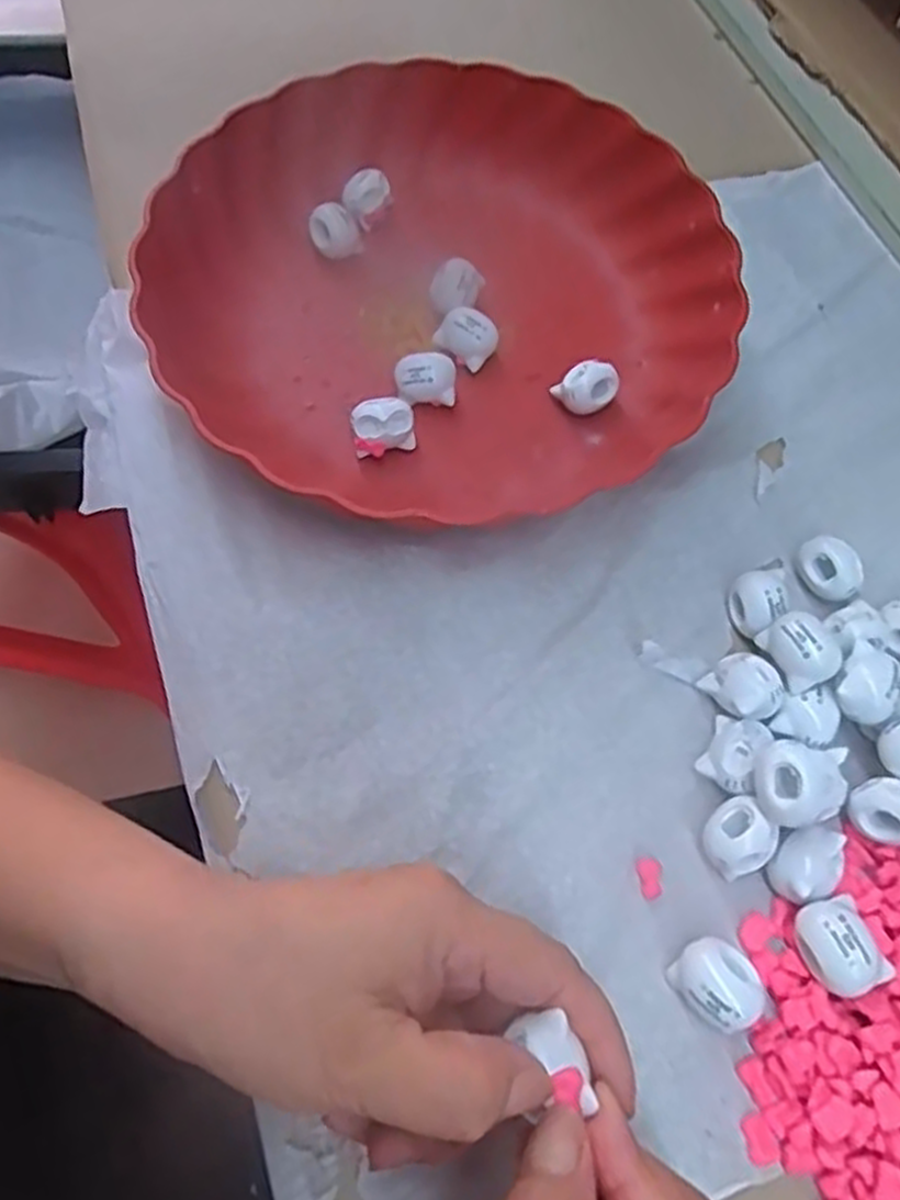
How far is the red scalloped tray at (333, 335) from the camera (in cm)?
36.9
